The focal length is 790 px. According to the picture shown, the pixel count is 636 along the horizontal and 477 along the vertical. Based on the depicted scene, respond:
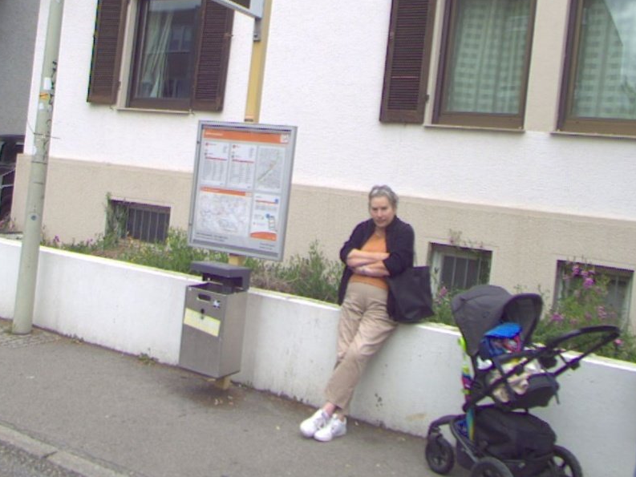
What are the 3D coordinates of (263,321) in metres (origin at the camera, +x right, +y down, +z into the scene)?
(-0.40, 0.57, 5.69)

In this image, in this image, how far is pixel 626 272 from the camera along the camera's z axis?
7607 millimetres

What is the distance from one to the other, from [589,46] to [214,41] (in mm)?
4234

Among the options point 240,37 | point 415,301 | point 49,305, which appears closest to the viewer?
point 415,301

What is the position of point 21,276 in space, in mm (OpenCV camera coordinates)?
(-2544, 314, 6587)

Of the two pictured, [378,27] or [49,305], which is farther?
[378,27]

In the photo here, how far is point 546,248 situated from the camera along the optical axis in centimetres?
778

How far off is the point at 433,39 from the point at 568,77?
4.46ft

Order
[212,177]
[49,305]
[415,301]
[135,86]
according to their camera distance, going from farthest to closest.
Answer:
1. [135,86]
2. [49,305]
3. [212,177]
4. [415,301]

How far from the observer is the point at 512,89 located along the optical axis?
27.7 ft

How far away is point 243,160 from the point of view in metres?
5.53

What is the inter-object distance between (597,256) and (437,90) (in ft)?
7.45

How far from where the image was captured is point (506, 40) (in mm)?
8498

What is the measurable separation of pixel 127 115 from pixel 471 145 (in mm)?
4636

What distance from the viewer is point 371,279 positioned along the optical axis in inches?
204

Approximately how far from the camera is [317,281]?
7.94 meters

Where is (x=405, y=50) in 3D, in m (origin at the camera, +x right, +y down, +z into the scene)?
(0.91, -1.92, 8.43)

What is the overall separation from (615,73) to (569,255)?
1.80 meters

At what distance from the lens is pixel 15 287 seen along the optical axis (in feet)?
22.7

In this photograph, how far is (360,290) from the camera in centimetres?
518

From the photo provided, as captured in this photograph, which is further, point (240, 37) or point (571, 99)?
point (240, 37)

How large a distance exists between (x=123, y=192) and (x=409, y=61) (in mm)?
4119

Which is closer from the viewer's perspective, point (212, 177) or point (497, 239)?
point (212, 177)
